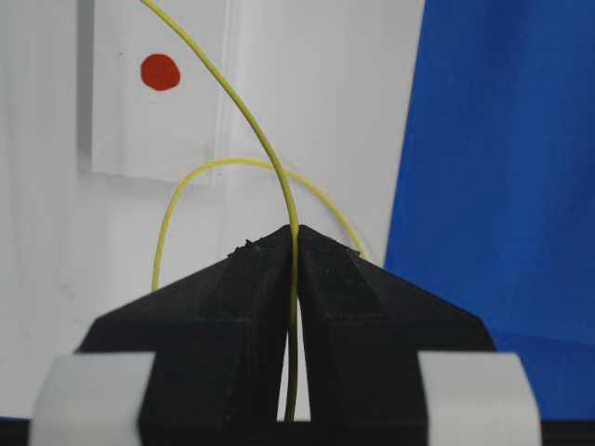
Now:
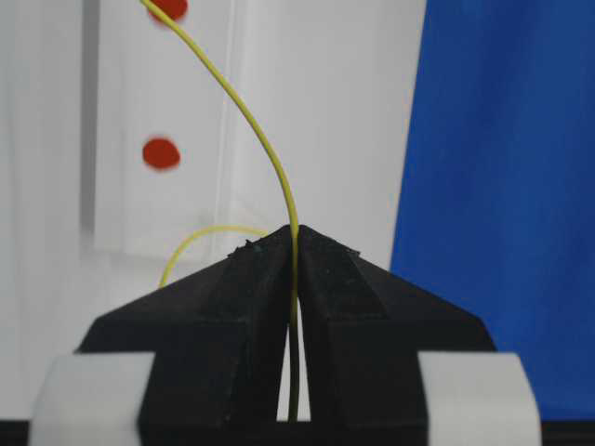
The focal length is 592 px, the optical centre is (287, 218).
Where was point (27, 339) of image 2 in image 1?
[24, 266]
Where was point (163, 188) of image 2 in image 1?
[162, 108]
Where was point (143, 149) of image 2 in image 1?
[142, 65]
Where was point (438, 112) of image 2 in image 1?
[447, 36]
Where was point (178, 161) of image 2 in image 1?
[178, 81]
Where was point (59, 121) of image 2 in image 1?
[55, 39]
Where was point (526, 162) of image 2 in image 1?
[536, 90]
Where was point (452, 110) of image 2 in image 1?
[461, 34]
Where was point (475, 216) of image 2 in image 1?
[482, 145]
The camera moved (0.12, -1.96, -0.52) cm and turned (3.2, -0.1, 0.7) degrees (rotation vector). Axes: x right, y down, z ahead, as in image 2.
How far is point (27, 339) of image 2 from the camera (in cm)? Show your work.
In image 1: (24, 266)
Lens distortion: small
With the camera's turn undone = (24, 266) rotated by (-3.2, 0.1, -0.7) degrees = (24, 303)
Disparity in y = 303 - 339 = -36 px
Pixels from centre = 303 - 218 = 85 px
Depth = (focal length * move down - pixels from centre * move ahead) / disparity = (592 * (-1.96) - 85 * (-0.52)) / (-36) = (-1160.32 - (-44.2)) / (-36) = -1116.12 / (-36) = 31.0 cm
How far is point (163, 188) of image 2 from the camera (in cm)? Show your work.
In image 1: (162, 108)
Lens distortion: small
With the camera's turn undone = (162, 108) rotated by (-3.2, 0.1, -0.7) degrees = (163, 143)
Disparity in y = 143 - 188 = -45 px
Pixels from centre = 143 - 218 = -75 px
Depth = (focal length * move down - pixels from centre * move ahead) / disparity = (592 * (-1.96) - (-75) * (-0.52)) / (-45) = (-1160.32 - 39) / (-45) = -1199.32 / (-45) = 26.7 cm
